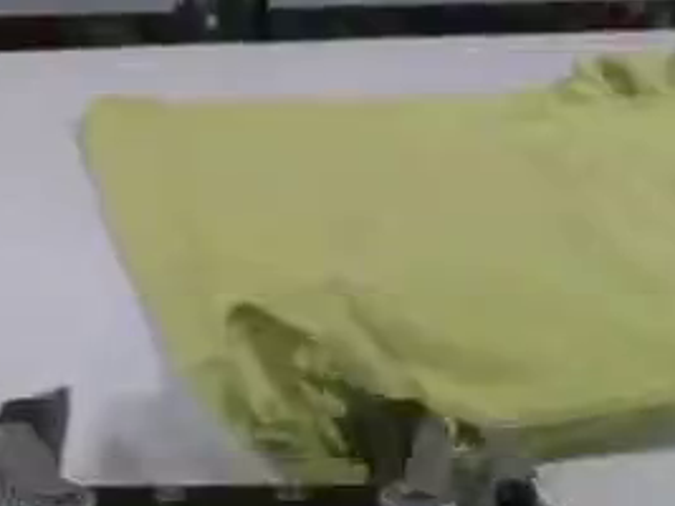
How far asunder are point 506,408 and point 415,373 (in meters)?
0.03

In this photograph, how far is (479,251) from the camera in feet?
1.19

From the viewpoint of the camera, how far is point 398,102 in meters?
0.51

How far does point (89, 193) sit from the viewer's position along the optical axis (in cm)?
36.6

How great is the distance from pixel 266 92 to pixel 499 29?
40.82 inches

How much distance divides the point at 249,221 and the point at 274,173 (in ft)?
0.18

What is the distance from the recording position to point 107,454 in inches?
9.04

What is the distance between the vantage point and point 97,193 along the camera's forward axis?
1.202ft

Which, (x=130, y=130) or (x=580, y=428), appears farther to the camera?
(x=130, y=130)

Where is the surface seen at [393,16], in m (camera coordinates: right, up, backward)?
(0.084, 0.377, -1.357)

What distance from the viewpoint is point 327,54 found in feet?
1.91

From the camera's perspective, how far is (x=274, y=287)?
0.31 metres

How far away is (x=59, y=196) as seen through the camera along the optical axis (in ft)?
1.18

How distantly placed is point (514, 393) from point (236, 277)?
105mm

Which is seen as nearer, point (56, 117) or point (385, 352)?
point (385, 352)

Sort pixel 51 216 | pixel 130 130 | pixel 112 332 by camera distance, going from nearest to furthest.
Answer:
pixel 112 332
pixel 51 216
pixel 130 130

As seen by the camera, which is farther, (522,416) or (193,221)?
(193,221)

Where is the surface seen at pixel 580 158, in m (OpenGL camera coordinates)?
(0.123, 0.050, -0.466)

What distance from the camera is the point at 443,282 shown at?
335 mm

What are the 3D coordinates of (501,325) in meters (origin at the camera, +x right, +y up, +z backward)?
(0.055, -0.025, -0.312)

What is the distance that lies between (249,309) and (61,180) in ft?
0.49

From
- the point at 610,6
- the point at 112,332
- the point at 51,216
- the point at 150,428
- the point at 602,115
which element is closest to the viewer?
the point at 150,428
